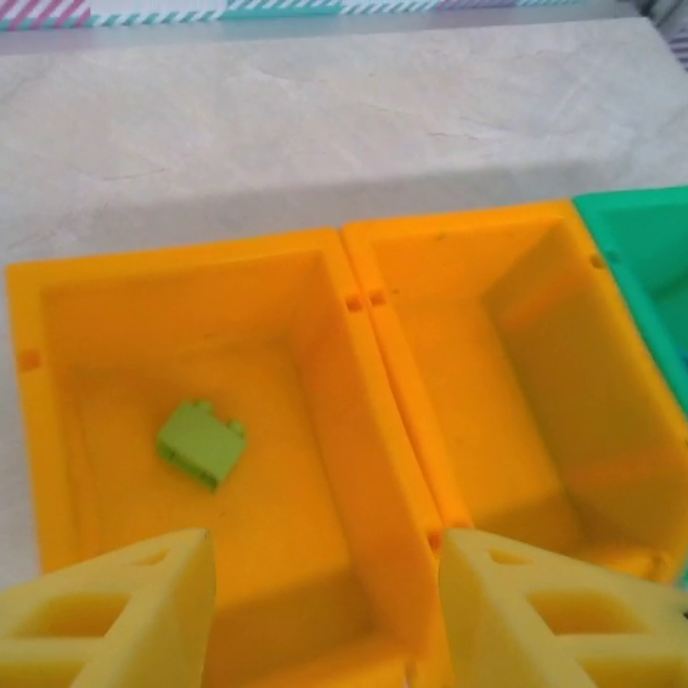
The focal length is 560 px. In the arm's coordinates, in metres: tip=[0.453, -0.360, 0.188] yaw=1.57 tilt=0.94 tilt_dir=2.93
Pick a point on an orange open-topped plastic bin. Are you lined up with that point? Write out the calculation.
Orange open-topped plastic bin: pixel (552, 436)
Going straight down, the gripper lands at: (217, 597)
Error right in the image ≈ 0.164 m
Error up in the image ≈ 0.076 m
Image right, in the arm's axes = (cos(yaw), sin(yaw)) = (cos(1.57), sin(1.57)) = (0.001, 1.000)
Image up, in the arm's axes = (-sin(yaw), cos(yaw)) = (-1.000, 0.001)
Move = error right · image right + error up · image up = 0.164 · (0.001, 1.000) + 0.076 · (-1.000, 0.001) = (-0.076, 0.164) m
Goal = tip + move = (0.453, -0.360) + (-0.076, 0.164) = (0.377, -0.196) m
Length of the move = √((-0.076)² + 0.164²) = 0.181 m
Lined up (within 0.02 m)? 0.181 ≥ 0.02, so no
